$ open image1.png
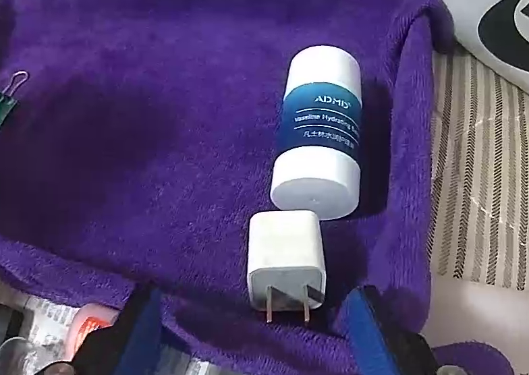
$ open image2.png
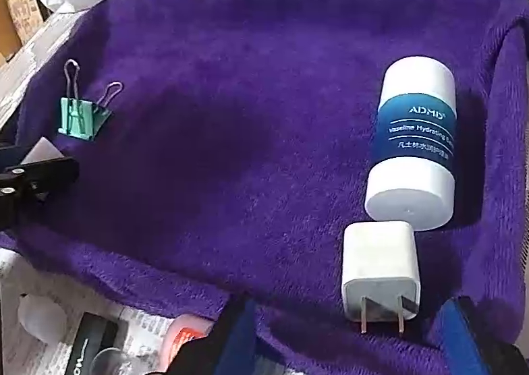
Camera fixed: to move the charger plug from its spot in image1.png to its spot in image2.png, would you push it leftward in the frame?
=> No.
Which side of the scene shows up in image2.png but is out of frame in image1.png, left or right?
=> Left.
